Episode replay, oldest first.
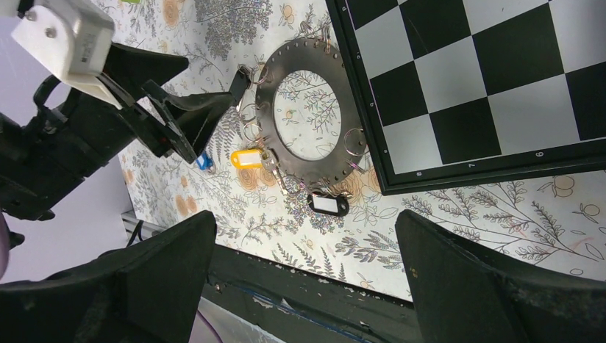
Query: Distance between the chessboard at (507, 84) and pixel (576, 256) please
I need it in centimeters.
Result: Approx. 11.5 centimetres.
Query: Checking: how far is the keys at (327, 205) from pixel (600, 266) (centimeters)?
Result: Approx. 20.1 centimetres.
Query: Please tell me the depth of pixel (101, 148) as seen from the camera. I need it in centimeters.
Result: Approx. 26.9 centimetres.
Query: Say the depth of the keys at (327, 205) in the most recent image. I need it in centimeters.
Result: Approx. 31.3 centimetres.
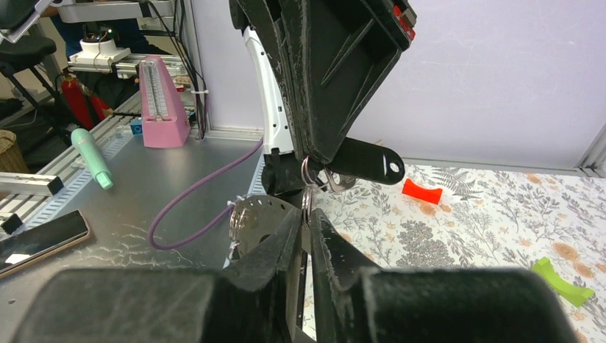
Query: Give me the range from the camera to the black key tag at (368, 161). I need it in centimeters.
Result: Approx. 16.5 centimetres.
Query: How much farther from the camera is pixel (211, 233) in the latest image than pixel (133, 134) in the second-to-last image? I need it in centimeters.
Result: 28.2 centimetres.
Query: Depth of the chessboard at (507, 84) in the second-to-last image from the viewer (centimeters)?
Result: Approx. 17.2 centimetres.
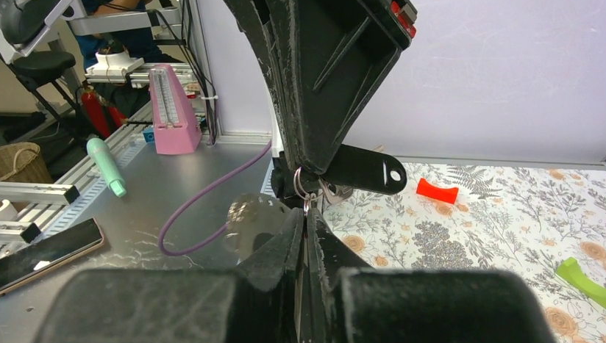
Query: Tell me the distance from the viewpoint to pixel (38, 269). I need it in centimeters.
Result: Approx. 49.3 centimetres.
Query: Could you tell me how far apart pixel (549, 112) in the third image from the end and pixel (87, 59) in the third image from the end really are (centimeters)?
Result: Approx. 27.0 centimetres.
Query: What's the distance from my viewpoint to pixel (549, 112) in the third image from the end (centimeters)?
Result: Approx. 16.3 centimetres.
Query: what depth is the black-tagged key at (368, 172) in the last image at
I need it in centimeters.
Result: Approx. 15.6 centimetres.
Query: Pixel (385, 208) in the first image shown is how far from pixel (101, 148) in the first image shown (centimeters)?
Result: Approx. 24.5 centimetres.
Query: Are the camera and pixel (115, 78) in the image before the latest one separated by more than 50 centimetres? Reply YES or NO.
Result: YES.
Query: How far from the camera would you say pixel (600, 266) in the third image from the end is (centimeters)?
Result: Approx. 18.2 centimetres.
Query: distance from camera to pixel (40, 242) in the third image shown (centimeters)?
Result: Approx. 53.6 centimetres.
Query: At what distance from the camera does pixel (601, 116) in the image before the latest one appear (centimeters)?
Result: Approx. 75.4 centimetres.
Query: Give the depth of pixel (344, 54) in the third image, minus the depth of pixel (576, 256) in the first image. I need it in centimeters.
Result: -3.5 centimetres.
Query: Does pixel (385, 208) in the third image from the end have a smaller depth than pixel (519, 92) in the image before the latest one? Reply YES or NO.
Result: YES.
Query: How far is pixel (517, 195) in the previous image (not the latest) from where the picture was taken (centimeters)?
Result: Approx. 67.2 centimetres.
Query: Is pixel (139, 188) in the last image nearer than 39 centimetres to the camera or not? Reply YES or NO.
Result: NO.
